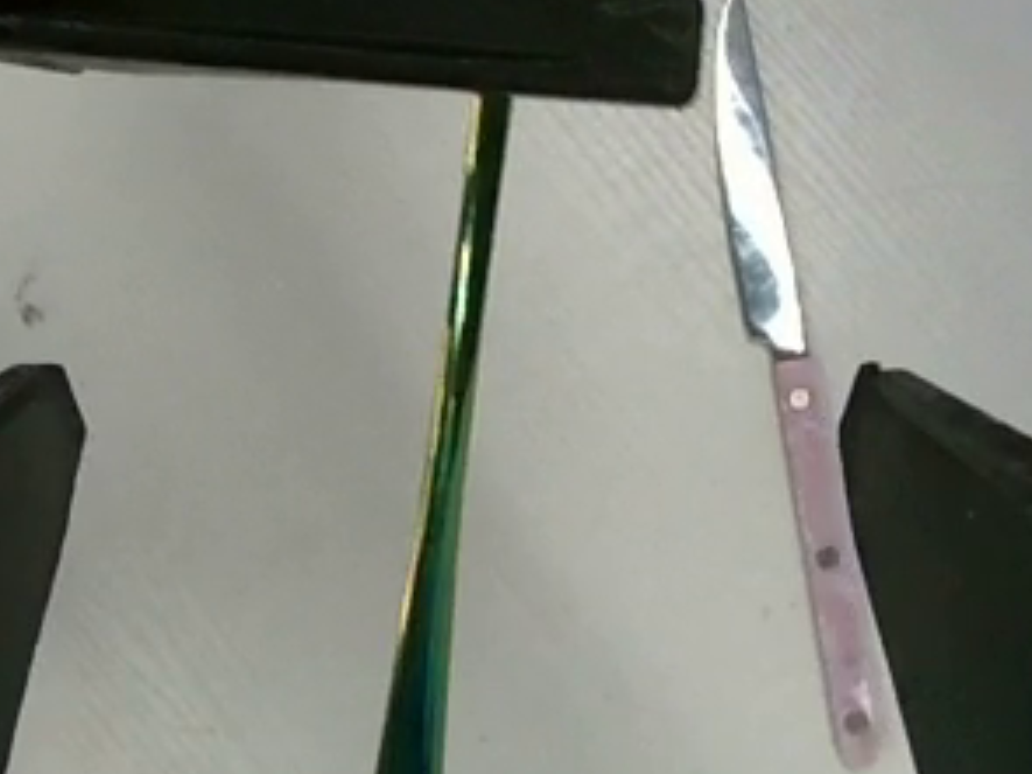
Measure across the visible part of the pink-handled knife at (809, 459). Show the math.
True size ≈ 22.0 cm
Edges: (717, 33), (874, 756)
Size in the image = √((874 - 717)² + (756 - 33)²) = 740 px
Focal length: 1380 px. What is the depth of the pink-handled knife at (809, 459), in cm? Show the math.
Distance from the camera = focal length × true size / size in the image = 1380 × 22.0 / 740 = 41.0 cm
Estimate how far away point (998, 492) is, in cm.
10.4
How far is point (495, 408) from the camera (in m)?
0.426
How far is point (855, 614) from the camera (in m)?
0.397
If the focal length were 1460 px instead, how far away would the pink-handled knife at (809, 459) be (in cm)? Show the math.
Distance from the camera = focal length × true size / size in the image = 1460 × 22.0 / 740 = 43.4 cm
